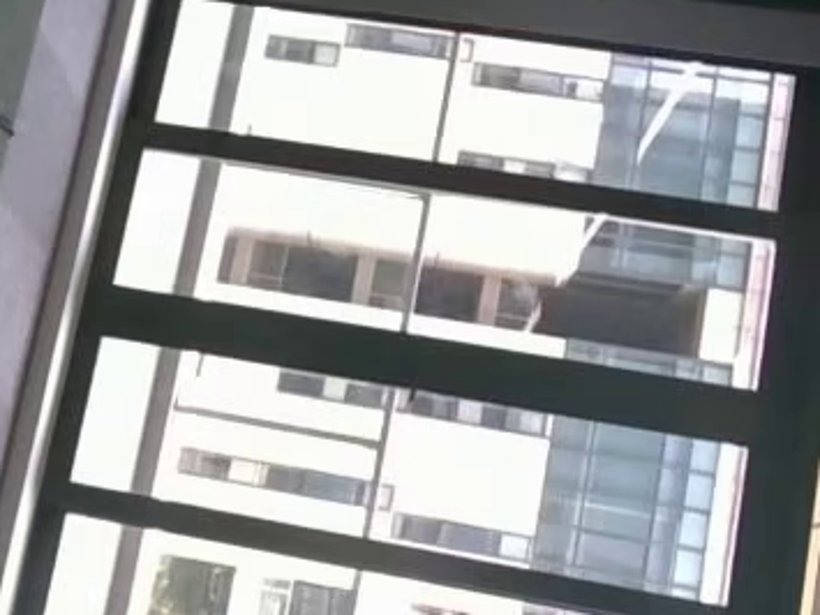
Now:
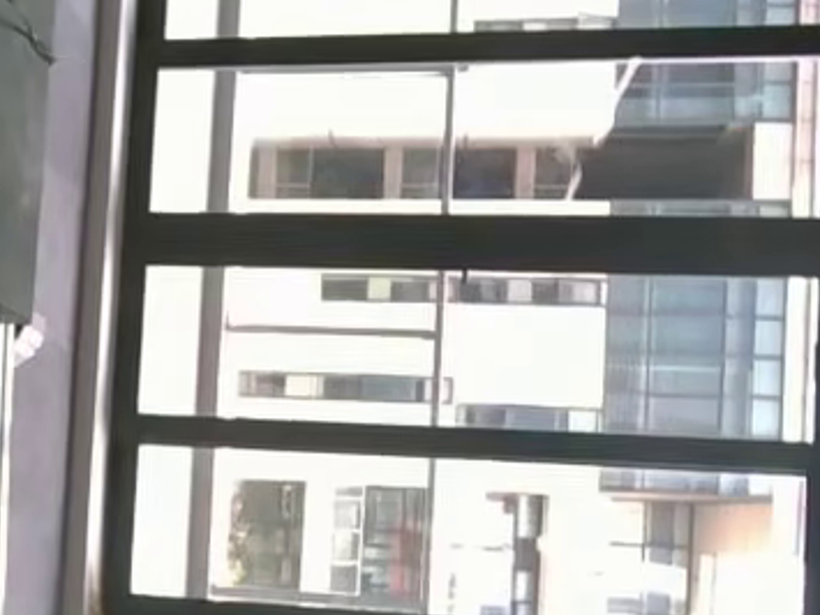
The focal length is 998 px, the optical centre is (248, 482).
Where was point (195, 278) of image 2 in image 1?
[151, 352]
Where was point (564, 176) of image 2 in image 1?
[525, 310]
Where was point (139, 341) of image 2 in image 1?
[83, 409]
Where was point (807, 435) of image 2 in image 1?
[723, 596]
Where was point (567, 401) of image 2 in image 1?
[501, 524]
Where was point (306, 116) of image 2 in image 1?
[285, 214]
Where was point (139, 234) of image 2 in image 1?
[99, 304]
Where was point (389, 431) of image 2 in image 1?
[320, 535]
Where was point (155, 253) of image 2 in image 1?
[112, 325]
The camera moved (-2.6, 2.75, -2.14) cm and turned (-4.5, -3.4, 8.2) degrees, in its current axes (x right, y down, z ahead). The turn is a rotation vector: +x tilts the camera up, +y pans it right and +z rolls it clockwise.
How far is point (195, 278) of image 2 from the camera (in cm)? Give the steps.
Match in image 1: (151, 352)
Lens distortion: small
With the camera's turn undone = (151, 352) rotated by (4.5, 3.4, -8.2) degrees = (186, 283)
Disparity in x = 186 - 195 = -9 px, too small to triangulate
Depth ~ 272.5 cm
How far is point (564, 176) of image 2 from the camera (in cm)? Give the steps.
Match in image 1: (525, 310)
Lens distortion: small
With the camera's turn undone = (525, 310) rotated by (4.5, 3.4, -8.2) degrees = (561, 181)
Disparity in y = 181 - 176 = 5 px, too small to triangulate
Depth ~ 244.2 cm
